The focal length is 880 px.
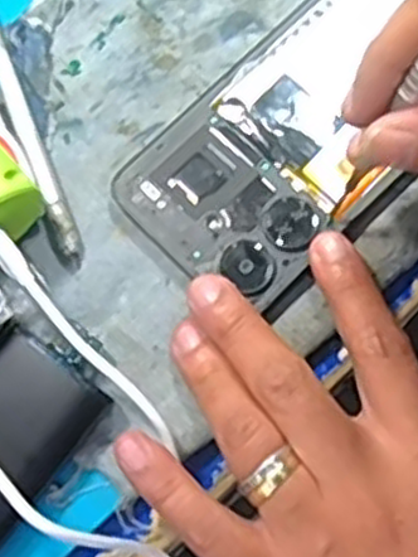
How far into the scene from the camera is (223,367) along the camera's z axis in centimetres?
29.9

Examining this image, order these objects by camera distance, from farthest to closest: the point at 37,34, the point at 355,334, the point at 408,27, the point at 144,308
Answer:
the point at 37,34 → the point at 144,308 → the point at 355,334 → the point at 408,27

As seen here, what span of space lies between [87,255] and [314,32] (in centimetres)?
12.2

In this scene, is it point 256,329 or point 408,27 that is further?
point 256,329

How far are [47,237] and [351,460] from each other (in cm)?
14.0

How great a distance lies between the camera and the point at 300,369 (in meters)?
0.281

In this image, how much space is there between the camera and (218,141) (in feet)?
1.087

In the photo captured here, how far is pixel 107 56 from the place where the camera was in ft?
1.154

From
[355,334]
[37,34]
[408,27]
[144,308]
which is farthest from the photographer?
[37,34]

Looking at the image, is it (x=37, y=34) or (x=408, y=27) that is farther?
(x=37, y=34)

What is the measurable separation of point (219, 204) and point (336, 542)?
0.407 feet

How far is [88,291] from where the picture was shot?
32.6cm

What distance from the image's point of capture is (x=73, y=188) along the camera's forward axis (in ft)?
1.121

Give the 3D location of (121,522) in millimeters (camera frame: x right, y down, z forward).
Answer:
(-29, 82, 309)

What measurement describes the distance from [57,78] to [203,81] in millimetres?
59

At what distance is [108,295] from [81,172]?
0.052 metres

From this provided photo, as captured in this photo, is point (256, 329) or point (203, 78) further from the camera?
point (203, 78)

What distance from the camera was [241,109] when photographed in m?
0.333

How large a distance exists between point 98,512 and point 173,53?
176 mm

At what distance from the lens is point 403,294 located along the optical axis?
0.326 metres

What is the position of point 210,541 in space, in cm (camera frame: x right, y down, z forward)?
(0.1, 7.9, 27.5)

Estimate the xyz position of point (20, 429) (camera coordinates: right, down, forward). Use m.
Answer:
(-0.062, 0.049, 0.301)

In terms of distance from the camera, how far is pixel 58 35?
14.07 inches
